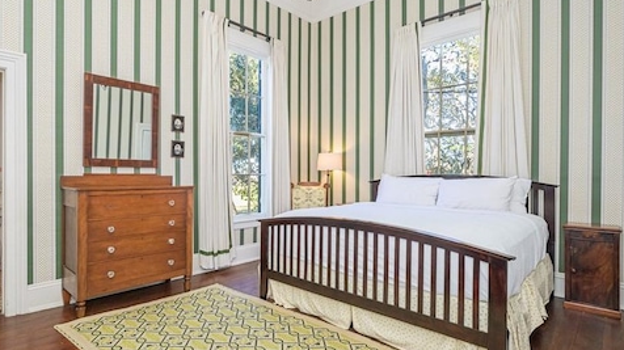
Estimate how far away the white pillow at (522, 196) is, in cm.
331.4
